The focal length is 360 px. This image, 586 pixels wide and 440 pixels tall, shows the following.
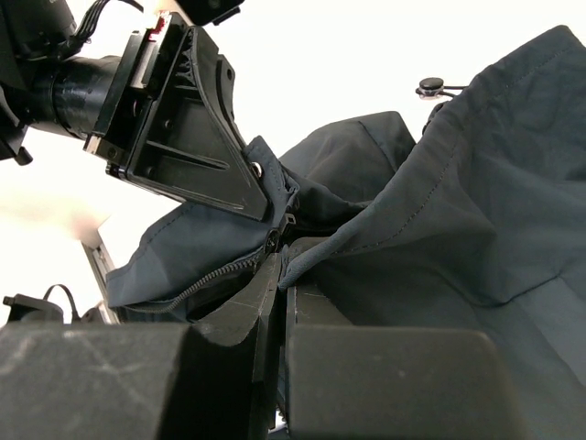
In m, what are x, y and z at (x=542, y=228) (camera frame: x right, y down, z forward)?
(0.170, 0.008, 0.250)

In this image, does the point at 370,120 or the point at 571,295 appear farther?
the point at 370,120

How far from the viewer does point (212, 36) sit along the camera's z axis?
2.283ft

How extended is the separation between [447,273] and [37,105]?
0.950ft

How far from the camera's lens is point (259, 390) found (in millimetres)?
67

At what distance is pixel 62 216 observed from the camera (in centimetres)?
66.8

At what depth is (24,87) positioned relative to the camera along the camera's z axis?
8.80 inches

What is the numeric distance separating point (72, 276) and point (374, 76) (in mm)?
645

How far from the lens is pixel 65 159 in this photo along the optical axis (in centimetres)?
63.0

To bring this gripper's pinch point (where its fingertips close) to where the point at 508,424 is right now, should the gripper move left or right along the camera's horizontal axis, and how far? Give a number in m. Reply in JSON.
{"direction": "right", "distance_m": 0.022}

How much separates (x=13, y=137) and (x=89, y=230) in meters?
0.531

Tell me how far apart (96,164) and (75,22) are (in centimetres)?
49.4

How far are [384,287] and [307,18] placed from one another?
0.770 m

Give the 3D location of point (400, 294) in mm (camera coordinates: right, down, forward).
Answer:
(59, 45, 211)

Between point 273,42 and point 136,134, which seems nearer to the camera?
point 136,134

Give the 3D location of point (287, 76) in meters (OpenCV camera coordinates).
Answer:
(-0.027, -0.283, 0.722)

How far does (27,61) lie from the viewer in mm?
217

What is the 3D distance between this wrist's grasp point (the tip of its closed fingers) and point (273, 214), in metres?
0.042

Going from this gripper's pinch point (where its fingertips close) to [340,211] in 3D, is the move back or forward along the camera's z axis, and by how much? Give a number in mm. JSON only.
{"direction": "forward", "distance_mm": 58}

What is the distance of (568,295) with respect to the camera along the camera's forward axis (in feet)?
0.792

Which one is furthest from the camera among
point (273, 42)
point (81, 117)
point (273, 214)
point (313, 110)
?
point (273, 42)

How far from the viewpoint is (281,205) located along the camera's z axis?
0.182m

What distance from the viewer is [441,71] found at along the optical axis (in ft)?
1.768

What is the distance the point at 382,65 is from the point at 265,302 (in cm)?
60.9

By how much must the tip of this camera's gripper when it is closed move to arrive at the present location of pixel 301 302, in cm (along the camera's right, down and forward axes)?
(0.6, 0.3, -5.5)

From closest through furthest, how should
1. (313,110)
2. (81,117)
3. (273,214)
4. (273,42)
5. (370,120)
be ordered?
(273,214) → (81,117) → (370,120) → (313,110) → (273,42)

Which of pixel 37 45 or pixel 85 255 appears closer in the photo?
pixel 37 45
